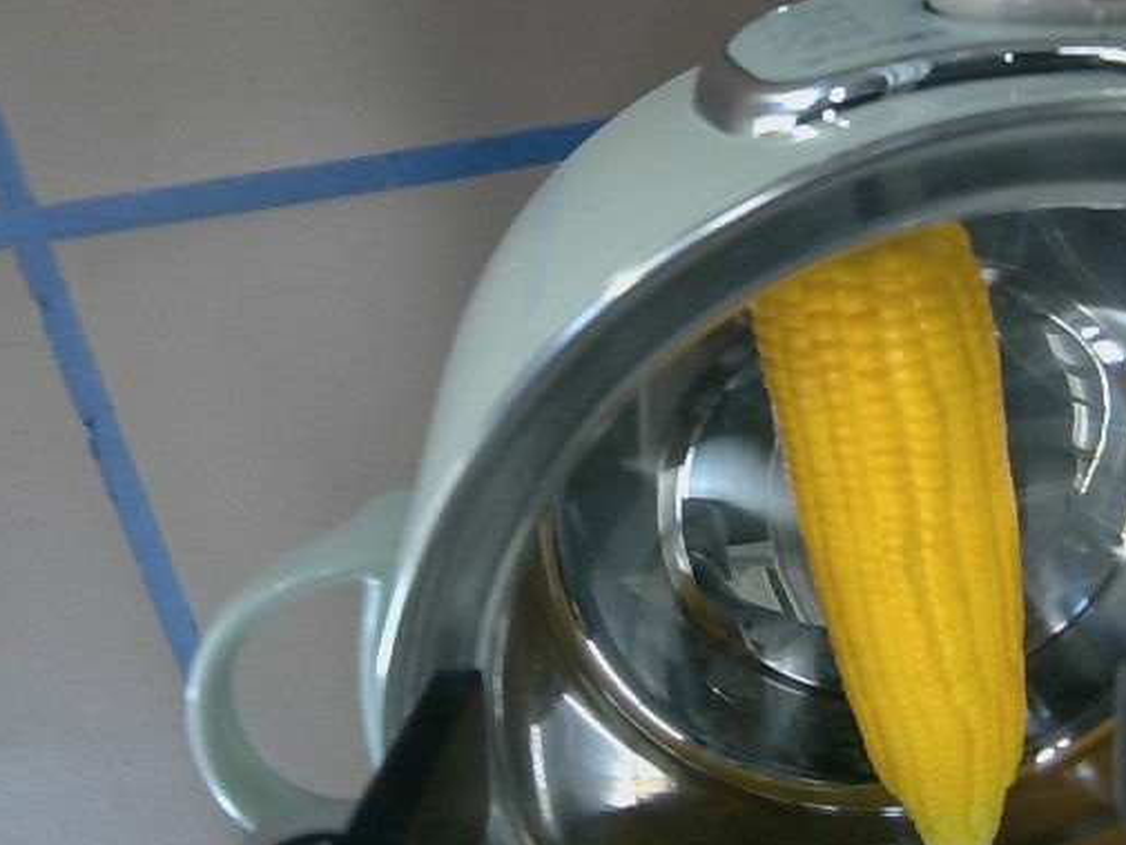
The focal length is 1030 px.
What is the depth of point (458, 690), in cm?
13.7
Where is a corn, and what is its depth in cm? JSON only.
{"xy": [877, 351], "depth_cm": 19.8}
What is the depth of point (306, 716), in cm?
33.0
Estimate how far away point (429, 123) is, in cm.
26.9
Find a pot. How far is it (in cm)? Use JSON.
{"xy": [1124, 199], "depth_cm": 15.9}
